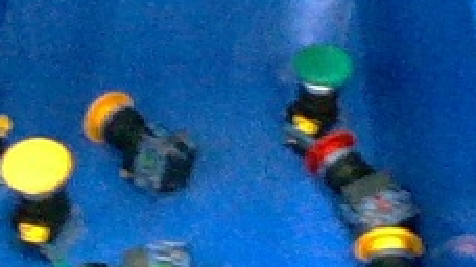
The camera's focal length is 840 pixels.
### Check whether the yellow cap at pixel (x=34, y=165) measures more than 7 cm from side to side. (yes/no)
No.

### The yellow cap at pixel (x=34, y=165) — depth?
50 cm.

